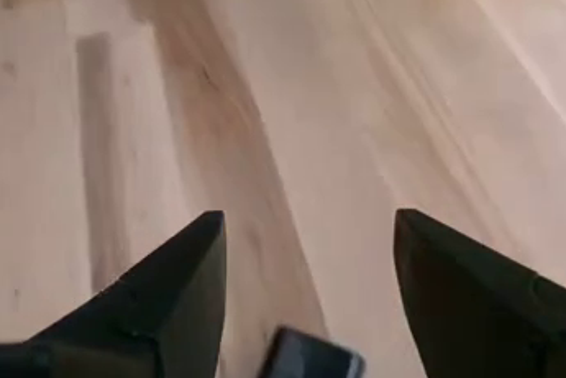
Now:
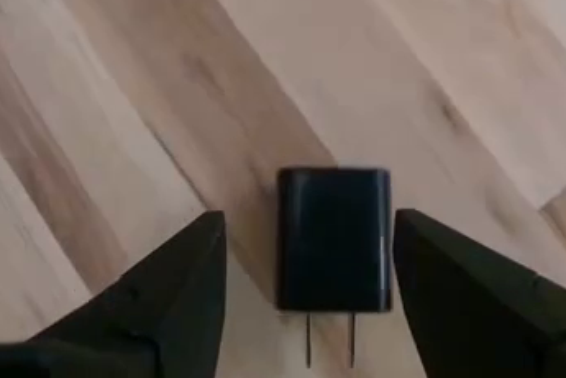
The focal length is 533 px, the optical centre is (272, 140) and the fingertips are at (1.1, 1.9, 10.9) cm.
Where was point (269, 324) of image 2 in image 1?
out of view
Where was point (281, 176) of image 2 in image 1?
[278, 331]
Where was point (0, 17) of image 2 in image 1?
[133, 161]
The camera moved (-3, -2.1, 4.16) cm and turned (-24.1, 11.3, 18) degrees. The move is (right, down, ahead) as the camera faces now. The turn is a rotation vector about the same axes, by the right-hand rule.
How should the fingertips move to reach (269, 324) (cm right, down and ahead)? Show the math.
In image 1: out of view, so can't triangulate
Depth by eye ≈ 16.7 cm
Right of the camera = (x − centre x) × depth / focal length = (269 − 272) × 16.7 / 533 = -0.1 cm
Down from the camera = (y − centre y) × depth / focal length = (324 − 140) × 16.7 / 533 = 5.8 cm
From the fingertips = (right, down, depth) − fingertips = (-0.1, 5.8, 16.7) − (1.1, 1.9, 10.9) = (-1.2, 3.9, 5.8) cm
Would closing now pinch that exact spot? no
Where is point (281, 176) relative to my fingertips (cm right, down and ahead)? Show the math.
In image 1: (278, 331)
Lens distortion: small
With the camera's turn undone = (278, 331) rotated by (24.1, -11.3, -18) degrees = (197, 108)
Parallax in x = 197 − 281 = -84 px
Pixels from centre = 197 − 272 = -75 px
Depth = (focal length × move right − pixels from centre × move ahead) / parallax = (533 × (-3) − (-75) × 4.16) / (-84) = (-1599 − (-312)) / (-84) = -1287 / (-84) = 15.3 cm
Right of the camera = (x − centre x) × depth / focal length = (281 − 272) × 15.3 / 533 = 0.3 cm
Down from the camera = (y − centre y) × depth / focal length = (176 − 140) × 15.3 / 533 = 1.0 cm
From the fingertips = (right, down, depth) − fingertips = (0.3, 1.0, 15.3) − (1.1, 1.9, 10.9) = (-0.8, -0.9, 4.4) cm
Would closing now pinch that exact spot? no
